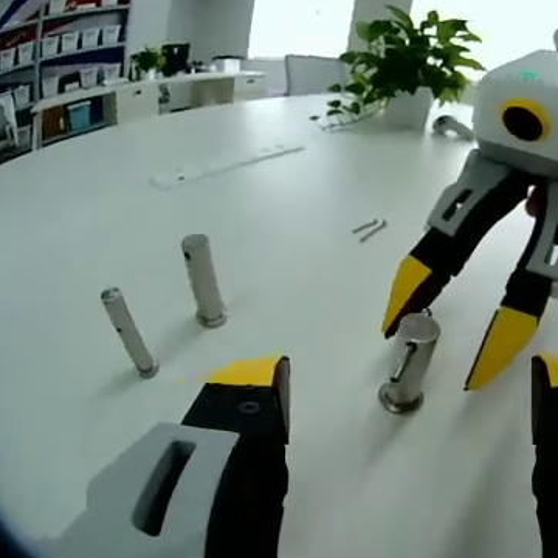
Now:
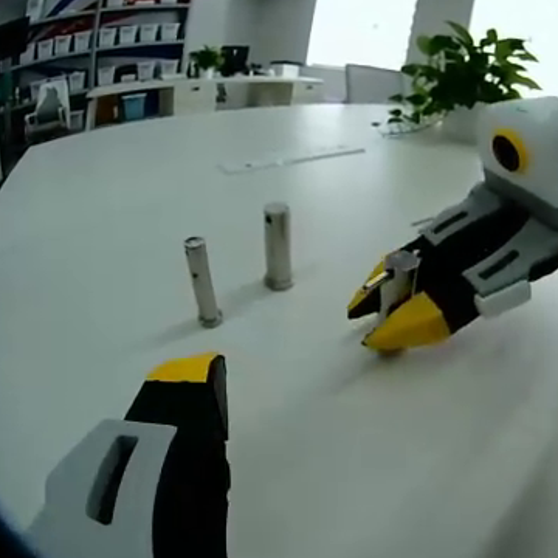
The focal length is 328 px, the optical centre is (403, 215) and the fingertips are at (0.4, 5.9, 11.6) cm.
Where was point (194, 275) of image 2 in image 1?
[118, 329]
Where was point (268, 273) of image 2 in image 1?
[199, 310]
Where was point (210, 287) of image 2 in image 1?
[138, 337]
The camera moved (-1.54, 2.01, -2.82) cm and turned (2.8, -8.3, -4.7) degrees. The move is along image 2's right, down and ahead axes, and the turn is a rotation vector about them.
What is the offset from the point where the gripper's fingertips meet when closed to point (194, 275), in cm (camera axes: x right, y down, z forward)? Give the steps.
Same point in image 1: (118, 329)
Lens distortion: too large to triangulate
Depth ≈ 16.8 cm
Right of the camera ≈ -12.8 cm
Down from the camera ≈ 3.6 cm
Offset = (right, down, depth) - fingertips = (-12.8, 3.6, 16.8) - (0.4, 5.9, 11.6) = (-13.2, -2.3, 5.2) cm
Would the fingertips close on that exact spot? no
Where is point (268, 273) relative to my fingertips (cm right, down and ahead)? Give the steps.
Same point in image 1: (199, 310)
Lens distortion: too large to triangulate
Depth ≈ 23.5 cm
Right of the camera ≈ -10.4 cm
Down from the camera ≈ 4.5 cm
Offset = (right, down, depth) - fingertips = (-10.4, 4.5, 23.5) - (0.4, 5.9, 11.6) = (-10.8, -1.4, 11.9) cm
Would the fingertips close on that exact spot? no
